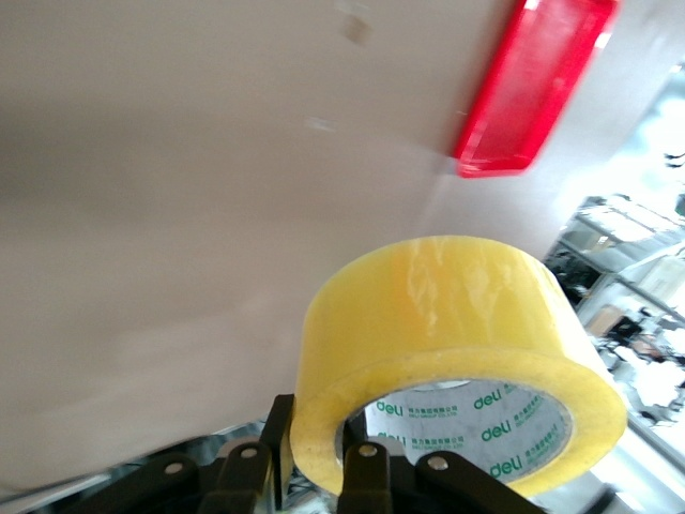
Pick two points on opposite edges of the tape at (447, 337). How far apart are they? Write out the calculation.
True span ≈ 9.5 cm
Edge pixels: (299, 364), (603, 367)
Span in pixels = √((603 - 299)² + (367 - 364)²) = 304 px
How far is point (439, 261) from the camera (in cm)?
13.4
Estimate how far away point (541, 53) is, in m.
0.710
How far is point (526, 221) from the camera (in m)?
1.123
